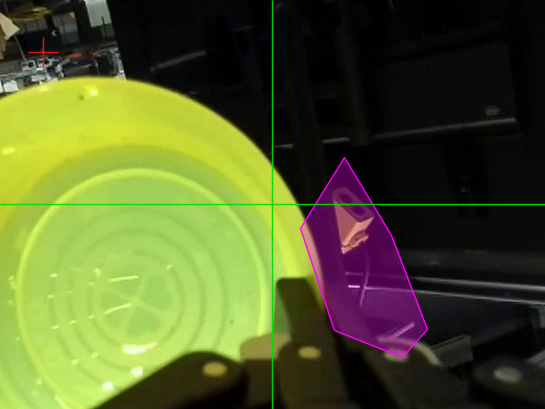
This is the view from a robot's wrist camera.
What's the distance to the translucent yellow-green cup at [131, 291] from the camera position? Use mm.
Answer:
198
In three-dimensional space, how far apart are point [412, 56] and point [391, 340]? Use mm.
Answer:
1330
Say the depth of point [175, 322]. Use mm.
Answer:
198
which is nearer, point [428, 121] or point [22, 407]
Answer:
point [22, 407]
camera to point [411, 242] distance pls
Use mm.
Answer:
1525
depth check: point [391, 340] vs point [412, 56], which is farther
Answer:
point [412, 56]
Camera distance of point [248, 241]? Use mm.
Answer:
196
